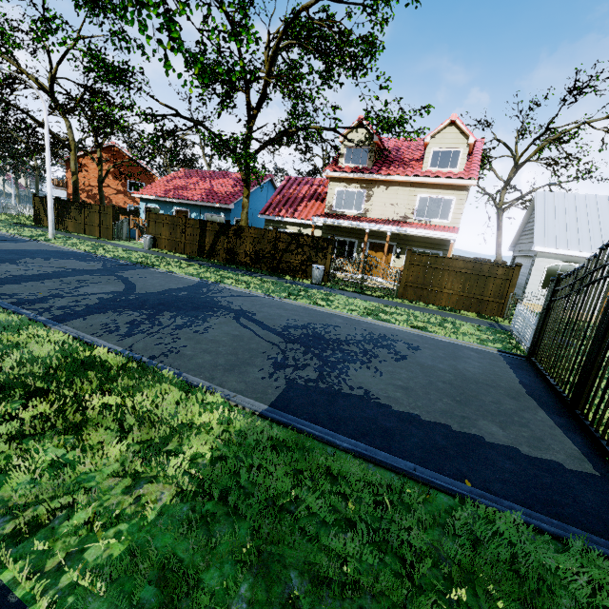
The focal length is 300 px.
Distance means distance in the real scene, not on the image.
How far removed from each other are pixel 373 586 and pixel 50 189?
1003 inches

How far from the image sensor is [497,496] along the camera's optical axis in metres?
3.62

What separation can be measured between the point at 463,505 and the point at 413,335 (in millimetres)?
6689

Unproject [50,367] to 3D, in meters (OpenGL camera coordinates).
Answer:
(-4.06, -1.01, -4.87)

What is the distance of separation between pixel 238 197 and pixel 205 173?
8.10m

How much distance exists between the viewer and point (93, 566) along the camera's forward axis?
2.23 meters

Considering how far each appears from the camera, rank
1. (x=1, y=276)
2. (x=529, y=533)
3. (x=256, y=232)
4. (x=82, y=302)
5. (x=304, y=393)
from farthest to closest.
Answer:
(x=256, y=232)
(x=1, y=276)
(x=82, y=302)
(x=304, y=393)
(x=529, y=533)

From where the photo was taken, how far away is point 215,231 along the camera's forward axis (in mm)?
18781

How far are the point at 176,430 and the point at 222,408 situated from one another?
740 millimetres

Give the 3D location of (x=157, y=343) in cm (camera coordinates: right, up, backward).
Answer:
(-312, -82, -646)

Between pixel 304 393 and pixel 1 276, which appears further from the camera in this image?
pixel 1 276

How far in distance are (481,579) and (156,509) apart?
111 inches

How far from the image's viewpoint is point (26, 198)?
253 ft

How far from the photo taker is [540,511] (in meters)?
3.48

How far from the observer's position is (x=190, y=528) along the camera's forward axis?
262cm

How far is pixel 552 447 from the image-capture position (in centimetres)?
470

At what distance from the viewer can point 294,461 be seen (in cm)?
355

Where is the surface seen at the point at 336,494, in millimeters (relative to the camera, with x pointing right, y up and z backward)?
(341, -2029, -3254)

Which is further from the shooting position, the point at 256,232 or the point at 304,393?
the point at 256,232

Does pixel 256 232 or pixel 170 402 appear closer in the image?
pixel 170 402

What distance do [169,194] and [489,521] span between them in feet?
92.8

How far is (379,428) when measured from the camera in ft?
15.0

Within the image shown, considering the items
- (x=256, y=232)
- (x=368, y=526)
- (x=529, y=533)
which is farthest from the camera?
(x=256, y=232)
